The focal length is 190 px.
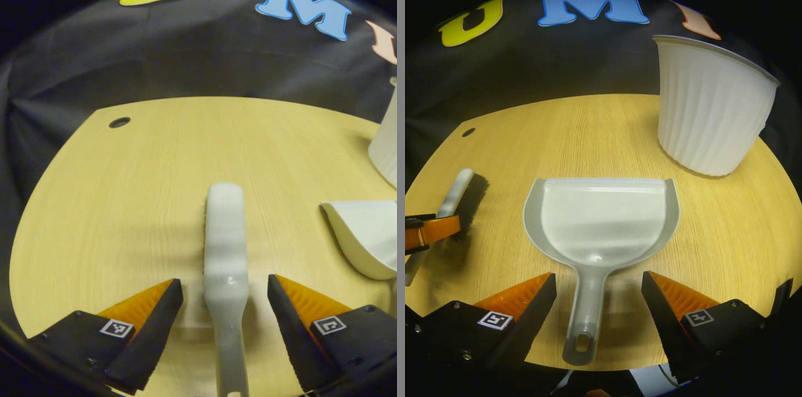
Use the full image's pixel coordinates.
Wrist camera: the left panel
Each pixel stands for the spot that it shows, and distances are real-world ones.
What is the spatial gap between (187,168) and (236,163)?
0.077 meters

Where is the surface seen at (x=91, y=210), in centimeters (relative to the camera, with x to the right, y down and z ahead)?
(-16.3, 2.1, 24.7)

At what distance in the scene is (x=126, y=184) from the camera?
0.271 m

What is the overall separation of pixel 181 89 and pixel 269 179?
36.3 cm

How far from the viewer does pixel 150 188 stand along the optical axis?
0.866ft

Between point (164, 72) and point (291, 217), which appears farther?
point (164, 72)

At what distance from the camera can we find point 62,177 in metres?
0.298

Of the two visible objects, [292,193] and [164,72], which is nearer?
[292,193]

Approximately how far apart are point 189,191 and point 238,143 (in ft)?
0.479

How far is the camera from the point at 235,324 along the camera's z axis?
4.21 inches

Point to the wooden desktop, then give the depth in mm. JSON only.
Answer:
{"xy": [130, 219], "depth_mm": 236}

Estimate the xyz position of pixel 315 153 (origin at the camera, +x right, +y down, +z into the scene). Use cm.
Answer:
(22.3, -9.9, 29.6)

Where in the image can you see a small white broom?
[225,259]

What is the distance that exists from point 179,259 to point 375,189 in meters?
0.374

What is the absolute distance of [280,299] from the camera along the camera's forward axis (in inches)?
3.74

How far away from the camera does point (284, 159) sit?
0.941 ft

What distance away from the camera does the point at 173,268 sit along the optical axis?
193mm

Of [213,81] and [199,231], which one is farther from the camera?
[213,81]

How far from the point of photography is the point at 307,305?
7.6 centimetres

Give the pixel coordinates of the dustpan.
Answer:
[376, 236]
